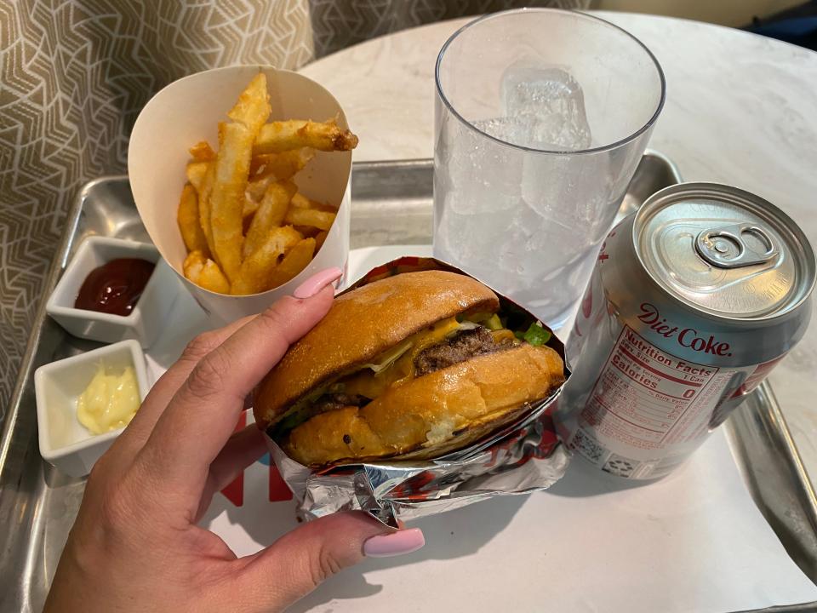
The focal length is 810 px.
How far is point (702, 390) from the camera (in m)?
0.23
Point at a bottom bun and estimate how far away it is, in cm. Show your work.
Location: (431, 409)
Opposite edges: (291, 455), (562, 369)
Apparent size = sqrt((562 - 291)^2 + (455 - 369)^2) = 284 px
True size: about 7.9 cm
Depth = focal length * true size / apparent size = 810 * 7.9 / 284 = 22.5 cm
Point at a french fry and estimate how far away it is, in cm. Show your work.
Location: (236, 173)
Opposite edges: (227, 277), (259, 72)
Apparent size = sqrt((259 - 227)^2 + (277 - 72)^2) = 207 px
True size: about 7.6 cm
Depth = focal length * true size / apparent size = 810 * 7.6 / 207 = 29.7 cm
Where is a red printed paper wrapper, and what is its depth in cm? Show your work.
Location: (442, 474)
Opposite edges: (297, 500), (550, 418)
Apparent size = sqrt((550 - 297)^2 + (500 - 418)^2) = 266 px
True size: about 8.2 cm
Depth = focal length * true size / apparent size = 810 * 8.2 / 266 = 25.0 cm
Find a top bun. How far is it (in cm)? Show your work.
Location: (367, 332)
Opposite edges: (256, 393), (465, 276)
Apparent size = sqrt((465 - 256)^2 + (393 - 276)^2) = 240 px
True size: about 6.9 cm
Depth = focal length * true size / apparent size = 810 * 6.9 / 240 = 23.3 cm
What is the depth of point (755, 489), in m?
0.30
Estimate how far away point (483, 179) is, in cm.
28.8
